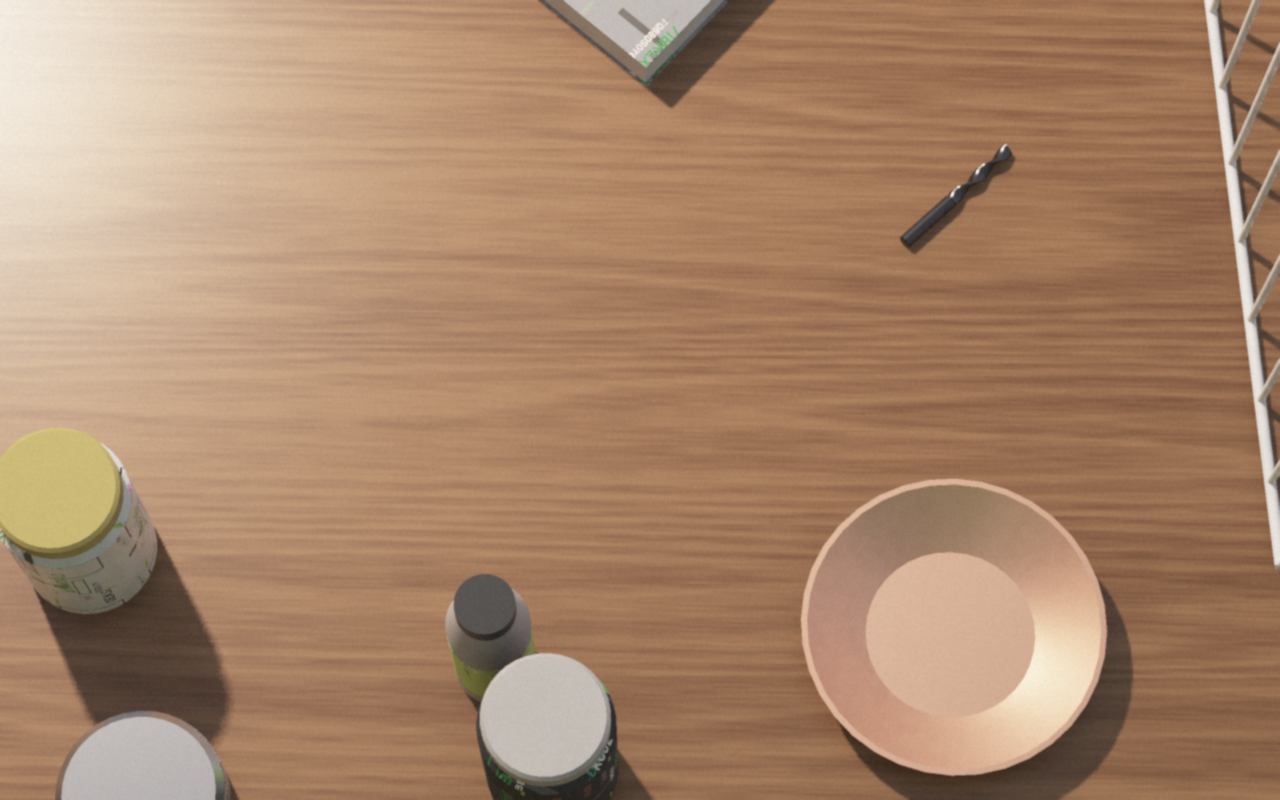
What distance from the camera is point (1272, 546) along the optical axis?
1.714m

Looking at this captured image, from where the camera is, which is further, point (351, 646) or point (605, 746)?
point (351, 646)

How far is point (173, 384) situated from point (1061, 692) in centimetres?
49.4

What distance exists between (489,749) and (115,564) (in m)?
0.227

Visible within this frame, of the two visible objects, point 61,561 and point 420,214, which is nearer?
point 61,561

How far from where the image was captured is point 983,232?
5.820 ft

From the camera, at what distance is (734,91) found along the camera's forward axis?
1.800 meters

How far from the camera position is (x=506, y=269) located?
5.801 ft

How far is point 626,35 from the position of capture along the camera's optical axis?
1.782 metres

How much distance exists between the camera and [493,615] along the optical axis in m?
1.581

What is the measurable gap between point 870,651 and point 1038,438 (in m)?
0.148

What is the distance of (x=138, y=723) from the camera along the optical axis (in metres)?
1.655

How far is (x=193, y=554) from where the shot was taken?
5.639 ft

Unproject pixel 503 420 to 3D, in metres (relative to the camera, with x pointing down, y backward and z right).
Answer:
(0.011, -1.741, -0.072)

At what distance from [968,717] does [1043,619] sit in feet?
0.214

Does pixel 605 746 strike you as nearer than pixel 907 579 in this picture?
Yes

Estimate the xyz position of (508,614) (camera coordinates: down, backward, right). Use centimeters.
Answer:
(10.3, -158.1, -6.3)
